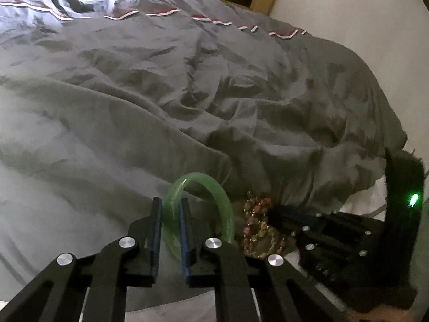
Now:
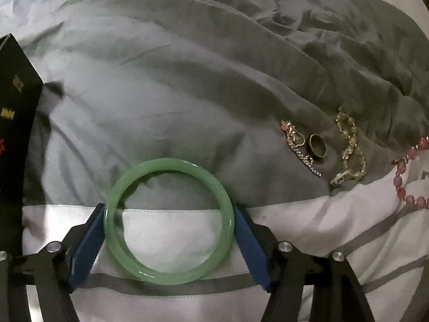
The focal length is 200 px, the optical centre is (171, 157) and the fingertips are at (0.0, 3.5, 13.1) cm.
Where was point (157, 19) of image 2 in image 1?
[63, 116]
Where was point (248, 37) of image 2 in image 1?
[147, 137]
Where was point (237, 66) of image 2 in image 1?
[129, 177]
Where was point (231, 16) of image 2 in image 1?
[131, 112]
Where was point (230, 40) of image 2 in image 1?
[128, 143]
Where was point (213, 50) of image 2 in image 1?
[110, 157]
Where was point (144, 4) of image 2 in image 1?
[53, 97]
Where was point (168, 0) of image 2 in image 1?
[74, 94]
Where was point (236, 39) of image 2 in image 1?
[133, 142]
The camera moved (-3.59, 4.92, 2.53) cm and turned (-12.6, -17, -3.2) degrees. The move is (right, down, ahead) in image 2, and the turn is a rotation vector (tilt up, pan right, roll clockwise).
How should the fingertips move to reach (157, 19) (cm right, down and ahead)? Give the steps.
In image 1: (63, 116)
Lens distortion: too large to triangulate
Depth ≈ 15.9 cm
Right of the camera ≈ -1.4 cm
Down from the camera ≈ -13.3 cm
Offset = (right, down, depth) − fingertips = (-1.4, -13.3, 15.9) − (0.0, 3.5, 13.1) = (-1.4, -16.8, 2.8) cm
Would the fingertips close on that exact spot? no
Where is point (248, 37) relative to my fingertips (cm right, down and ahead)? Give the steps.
In image 1: (147, 137)
Lens distortion: too large to triangulate
Depth ≈ 14.4 cm
Right of the camera ≈ 6.9 cm
Down from the camera ≈ -10.6 cm
Offset = (right, down, depth) − fingertips = (6.9, -10.6, 14.4) − (0.0, 3.5, 13.1) = (6.9, -14.1, 1.3) cm
Would the fingertips close on that exact spot? no
